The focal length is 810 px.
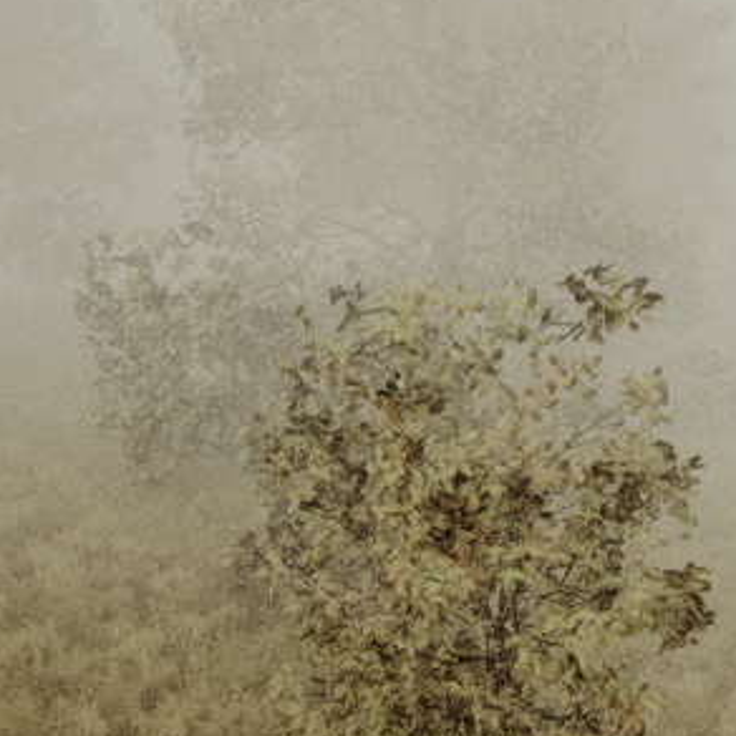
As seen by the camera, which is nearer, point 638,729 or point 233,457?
point 638,729

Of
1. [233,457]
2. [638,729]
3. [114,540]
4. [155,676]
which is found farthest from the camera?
[233,457]

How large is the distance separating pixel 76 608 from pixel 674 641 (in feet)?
22.3

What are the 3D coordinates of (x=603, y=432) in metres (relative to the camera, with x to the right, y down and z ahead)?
(3.85, 1.11, 12.75)

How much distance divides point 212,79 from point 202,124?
90cm

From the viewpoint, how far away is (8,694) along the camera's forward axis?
7463mm

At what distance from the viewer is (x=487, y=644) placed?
163 inches

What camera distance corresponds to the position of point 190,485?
44.5 feet

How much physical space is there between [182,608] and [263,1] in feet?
37.3

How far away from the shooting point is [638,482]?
3854mm

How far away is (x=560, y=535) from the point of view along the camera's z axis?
3.66 m

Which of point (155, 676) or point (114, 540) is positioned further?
point (114, 540)

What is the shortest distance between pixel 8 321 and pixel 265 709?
24.8m

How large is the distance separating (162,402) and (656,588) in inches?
435

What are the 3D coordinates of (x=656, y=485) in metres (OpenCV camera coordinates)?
(1.47, 0.61, 3.91)

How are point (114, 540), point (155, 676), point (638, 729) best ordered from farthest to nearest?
point (114, 540) > point (155, 676) > point (638, 729)

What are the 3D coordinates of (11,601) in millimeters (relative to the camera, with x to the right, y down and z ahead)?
(-3898, 2644, 9004)

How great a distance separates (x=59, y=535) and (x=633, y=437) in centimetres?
850

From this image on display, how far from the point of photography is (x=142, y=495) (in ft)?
41.8

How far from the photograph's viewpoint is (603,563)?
3.74 meters

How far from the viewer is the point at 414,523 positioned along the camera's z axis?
388 centimetres

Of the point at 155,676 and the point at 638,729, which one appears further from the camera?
the point at 155,676
